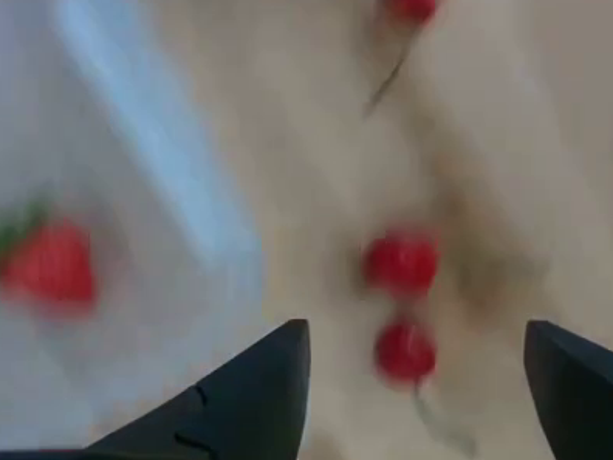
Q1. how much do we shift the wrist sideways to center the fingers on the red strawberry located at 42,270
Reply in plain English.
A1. 12.9 centimetres left to line up with the red strawberry located at 42,270.

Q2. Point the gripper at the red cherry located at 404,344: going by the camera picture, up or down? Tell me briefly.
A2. Down.

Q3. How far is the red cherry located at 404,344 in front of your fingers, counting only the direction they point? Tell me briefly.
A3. The red cherry located at 404,344: 6.6 centimetres.

